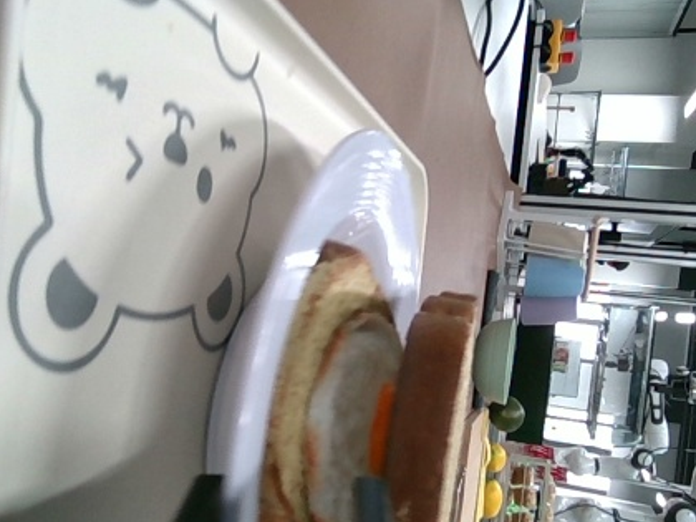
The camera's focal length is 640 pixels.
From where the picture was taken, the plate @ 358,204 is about 24.5 cm away.
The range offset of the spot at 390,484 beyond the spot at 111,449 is 2.6 cm.
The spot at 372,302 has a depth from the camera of 24.7 cm.
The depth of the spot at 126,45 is 15.4 cm.
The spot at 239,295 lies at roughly 22.0 cm from the camera.
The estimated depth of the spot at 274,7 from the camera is 20.1 cm.
